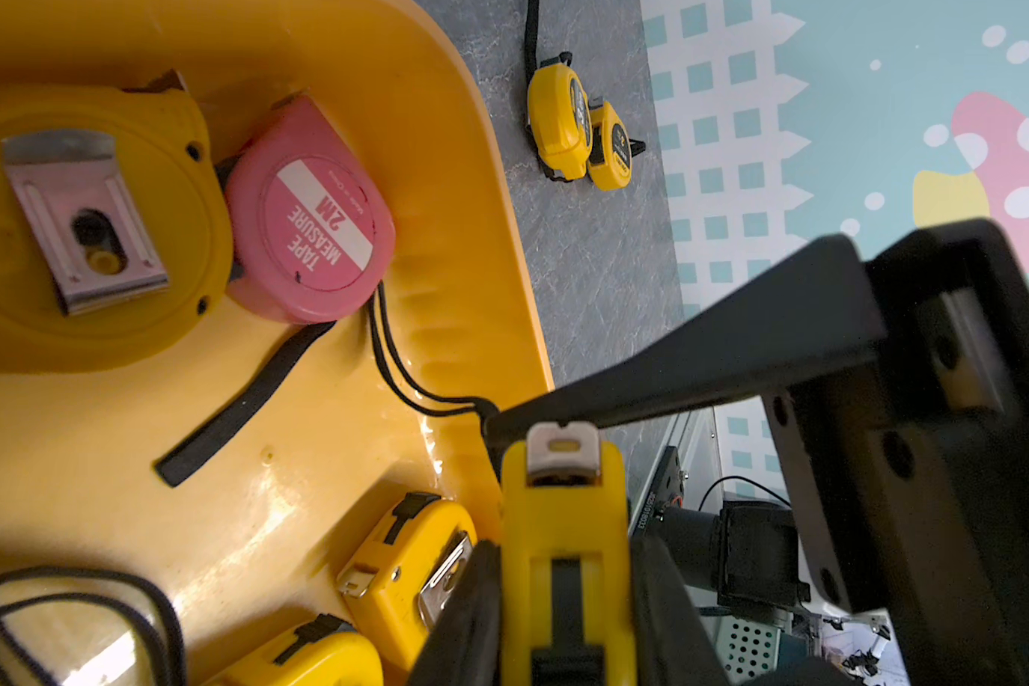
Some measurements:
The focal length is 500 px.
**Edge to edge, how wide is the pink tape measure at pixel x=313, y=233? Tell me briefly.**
About 5.3cm.

